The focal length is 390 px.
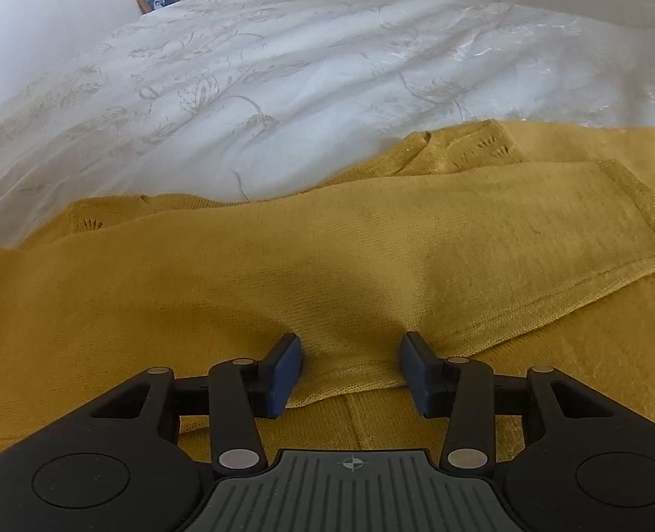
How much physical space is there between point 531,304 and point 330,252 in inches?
3.31

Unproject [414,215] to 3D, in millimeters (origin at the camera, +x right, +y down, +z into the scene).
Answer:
(39, -23, 171)

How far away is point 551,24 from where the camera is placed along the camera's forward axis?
14.20 inches

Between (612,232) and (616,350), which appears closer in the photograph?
(616,350)

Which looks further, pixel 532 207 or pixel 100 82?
pixel 100 82

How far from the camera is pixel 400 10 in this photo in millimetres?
402

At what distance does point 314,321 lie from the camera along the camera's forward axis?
5.67 inches

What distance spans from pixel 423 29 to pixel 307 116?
0.225 m

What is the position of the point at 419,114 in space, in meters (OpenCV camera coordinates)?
(0.064, -0.107, 0.254)

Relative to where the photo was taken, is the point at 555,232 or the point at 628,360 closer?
the point at 628,360

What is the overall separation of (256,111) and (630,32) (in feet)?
1.827

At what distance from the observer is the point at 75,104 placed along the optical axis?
14.72 inches

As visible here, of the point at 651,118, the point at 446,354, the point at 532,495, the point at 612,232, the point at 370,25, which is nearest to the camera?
the point at 532,495

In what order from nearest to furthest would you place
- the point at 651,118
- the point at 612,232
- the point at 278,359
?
the point at 278,359
the point at 612,232
the point at 651,118

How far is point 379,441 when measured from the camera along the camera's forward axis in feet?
0.374

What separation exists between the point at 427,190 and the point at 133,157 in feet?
0.699

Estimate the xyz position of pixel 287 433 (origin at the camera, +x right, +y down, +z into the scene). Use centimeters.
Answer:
(-1.4, 5.6, 12.0)

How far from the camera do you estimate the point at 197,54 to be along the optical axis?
0.402 meters

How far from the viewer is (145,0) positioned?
3.892 ft

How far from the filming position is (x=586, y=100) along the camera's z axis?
266mm

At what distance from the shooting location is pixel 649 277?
133 millimetres

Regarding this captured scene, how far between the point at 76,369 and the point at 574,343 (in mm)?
205

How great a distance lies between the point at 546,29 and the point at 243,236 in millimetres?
449
